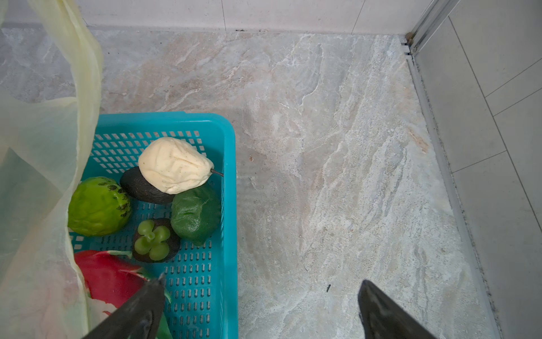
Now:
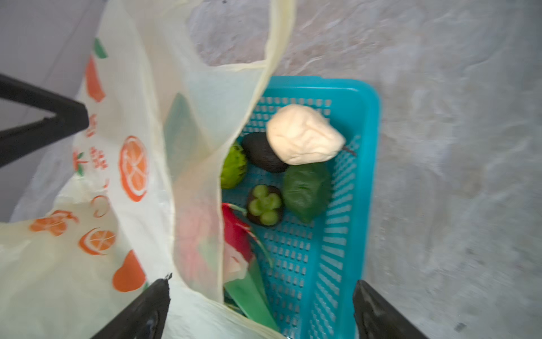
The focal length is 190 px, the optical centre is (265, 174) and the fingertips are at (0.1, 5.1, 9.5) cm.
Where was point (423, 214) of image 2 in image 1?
[293, 209]
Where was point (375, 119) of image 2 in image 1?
[232, 144]
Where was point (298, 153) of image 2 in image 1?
[173, 183]
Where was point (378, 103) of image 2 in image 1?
[233, 130]
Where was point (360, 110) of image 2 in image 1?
[220, 137]
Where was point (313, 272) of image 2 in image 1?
[216, 290]
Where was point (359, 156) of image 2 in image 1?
[224, 177]
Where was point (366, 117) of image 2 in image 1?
[224, 144]
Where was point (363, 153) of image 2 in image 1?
[225, 174]
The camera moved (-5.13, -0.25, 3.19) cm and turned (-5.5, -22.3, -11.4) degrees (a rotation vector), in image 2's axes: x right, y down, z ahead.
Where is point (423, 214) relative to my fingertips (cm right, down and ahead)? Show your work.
Same point in image 1: (293, 209)
Lens distortion: small
Without the rotation = (293, 209) rotated by (5.5, 22.3, 11.4) degrees = (369, 207)
Disparity in x = 369 − 423 = -54 px
Pixels from centre = 369 − 265 = 104 px
Depth = (focal length × move right − pixels from centre × move ahead) ÷ disparity = (190 × (-5.13) − 104 × 3.19) ÷ (-54) = (-974.7 − 331.76) ÷ (-54) = -1306.46 ÷ (-54) = 24.2 cm
Right of the camera ≈ 20.2 cm
Down from the camera ≈ 4.7 cm
From the fingertips = (right, down, depth) − fingertips = (20.2, 4.7, 24.2) − (0.1, 5.1, 9.5) = (20.1, -0.4, 14.7) cm
Between the fingers? no
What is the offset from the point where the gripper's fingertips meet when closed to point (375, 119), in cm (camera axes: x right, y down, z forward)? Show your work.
Same point in image 1: (232, 144)
Lens distortion: small
Without the rotation = (232, 144) rotated by (5.5, 22.3, 11.4) degrees = (315, 126)
Disparity in x = 315 − 375 = -60 px
Pixels from centre = 315 − 265 = 50 px
Depth = (focal length × move right − pixels from centre × move ahead) ÷ disparity = (190 × (-5.13) − 50 × 3.19) ÷ (-60) = (-974.7 − 159.5) ÷ (-60) = -1134.2 ÷ (-60) = 18.9 cm
Right of the camera ≈ 10.9 cm
Down from the camera ≈ -5.2 cm
From the fingertips = (right, down, depth) − fingertips = (10.9, -5.2, 18.9) − (0.1, 5.1, 9.5) = (10.8, -10.3, 9.4) cm
Between the fingers? no
